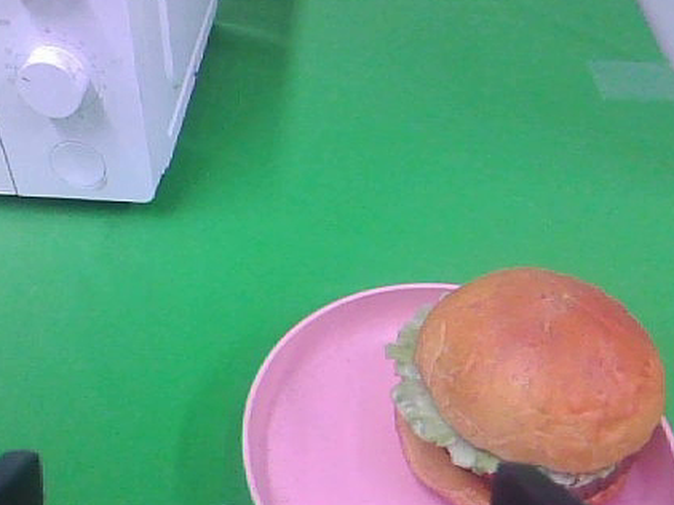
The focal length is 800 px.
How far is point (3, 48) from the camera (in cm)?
44.9
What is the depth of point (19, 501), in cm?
10.3
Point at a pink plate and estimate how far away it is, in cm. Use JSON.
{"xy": [321, 480], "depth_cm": 39.8}
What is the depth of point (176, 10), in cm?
54.2
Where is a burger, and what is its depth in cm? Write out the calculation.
Location: (529, 384)
Opposite edges: (395, 410), (664, 368)
Apparent size = √((664 − 395)² + (410 − 368)²) = 272 px
Physical size ≈ 11.3 cm
Distance = focal length × physical size / apparent size = 800 × 11.3 / 272 = 33.2 cm
